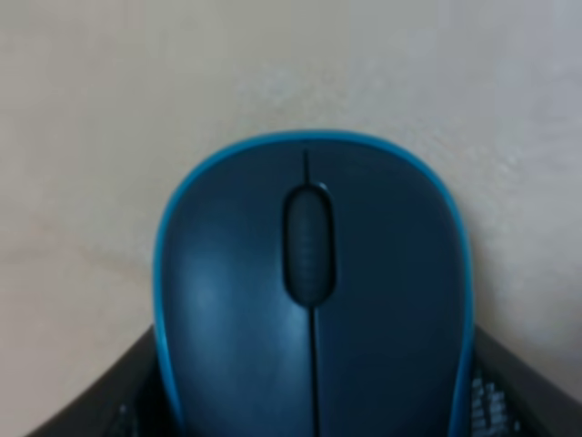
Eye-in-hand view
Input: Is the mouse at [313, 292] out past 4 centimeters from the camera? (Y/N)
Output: Y
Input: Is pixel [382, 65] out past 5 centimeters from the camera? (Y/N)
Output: Y
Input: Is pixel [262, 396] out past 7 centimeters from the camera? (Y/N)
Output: Y
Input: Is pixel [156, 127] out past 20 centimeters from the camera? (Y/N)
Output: N
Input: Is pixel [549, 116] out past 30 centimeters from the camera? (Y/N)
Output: N
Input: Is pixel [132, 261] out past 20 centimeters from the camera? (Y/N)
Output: N
